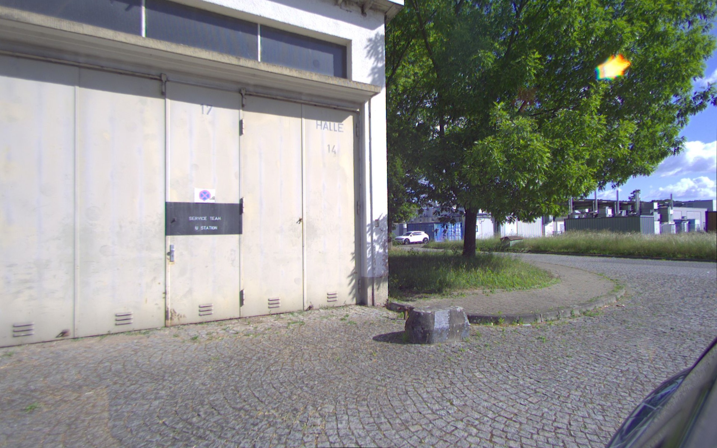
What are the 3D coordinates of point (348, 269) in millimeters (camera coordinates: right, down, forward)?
(-98, 891, 6859)

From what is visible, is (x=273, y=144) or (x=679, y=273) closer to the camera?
(x=273, y=144)

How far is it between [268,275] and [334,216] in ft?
5.10

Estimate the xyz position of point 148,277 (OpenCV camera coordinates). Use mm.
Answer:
(-2950, 802, 5333)

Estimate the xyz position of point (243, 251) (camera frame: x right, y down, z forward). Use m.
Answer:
(-1.78, 0.49, 5.98)

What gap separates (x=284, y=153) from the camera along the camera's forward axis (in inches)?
250

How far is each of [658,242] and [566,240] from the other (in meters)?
5.75

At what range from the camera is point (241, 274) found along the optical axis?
5952mm

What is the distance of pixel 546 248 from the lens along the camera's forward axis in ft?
89.2

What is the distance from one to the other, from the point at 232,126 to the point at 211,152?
21.3 inches

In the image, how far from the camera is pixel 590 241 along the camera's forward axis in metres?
25.4

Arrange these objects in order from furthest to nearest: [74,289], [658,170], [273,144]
[658,170] → [273,144] → [74,289]

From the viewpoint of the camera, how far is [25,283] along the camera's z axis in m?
4.70

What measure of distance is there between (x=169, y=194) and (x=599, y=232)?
28.7 meters

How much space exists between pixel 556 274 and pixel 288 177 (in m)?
9.03

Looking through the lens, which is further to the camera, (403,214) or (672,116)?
(403,214)

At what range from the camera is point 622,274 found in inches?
501

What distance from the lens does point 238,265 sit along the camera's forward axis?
5.93 m

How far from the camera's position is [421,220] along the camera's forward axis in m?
50.8

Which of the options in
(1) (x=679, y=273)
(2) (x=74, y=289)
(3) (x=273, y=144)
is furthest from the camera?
(1) (x=679, y=273)

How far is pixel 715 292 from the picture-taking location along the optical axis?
8.90 metres

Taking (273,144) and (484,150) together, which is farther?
(484,150)

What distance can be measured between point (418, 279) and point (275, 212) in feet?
13.1
